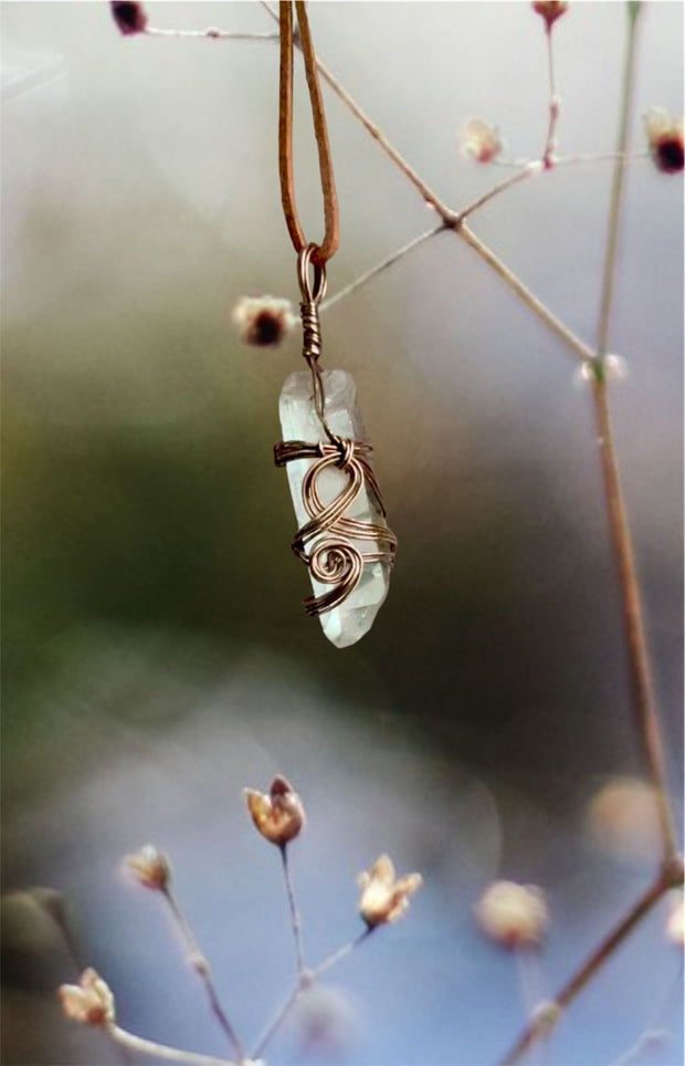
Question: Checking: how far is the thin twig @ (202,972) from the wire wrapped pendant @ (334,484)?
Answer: 77 mm.

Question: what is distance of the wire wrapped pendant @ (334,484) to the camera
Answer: 159 mm.

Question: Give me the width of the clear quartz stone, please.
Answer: 8 mm.

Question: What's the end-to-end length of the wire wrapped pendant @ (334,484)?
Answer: 41 mm.

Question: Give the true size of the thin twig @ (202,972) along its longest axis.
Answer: 24 mm.

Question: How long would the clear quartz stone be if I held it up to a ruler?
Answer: 28 mm.

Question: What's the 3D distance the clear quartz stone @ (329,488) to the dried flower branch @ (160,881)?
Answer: 71 mm.

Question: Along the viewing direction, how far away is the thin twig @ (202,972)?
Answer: 201 mm.

